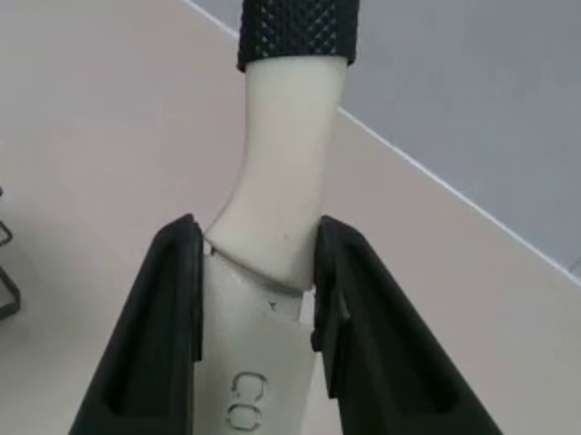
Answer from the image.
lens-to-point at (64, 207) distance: 39.7 cm
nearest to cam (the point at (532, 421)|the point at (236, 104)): The point at (532, 421)
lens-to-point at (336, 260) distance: 10.9 cm
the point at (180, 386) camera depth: 7.9 cm
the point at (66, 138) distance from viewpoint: 44.4 cm
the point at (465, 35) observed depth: 50.2 cm
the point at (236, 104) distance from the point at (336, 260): 46.1 cm
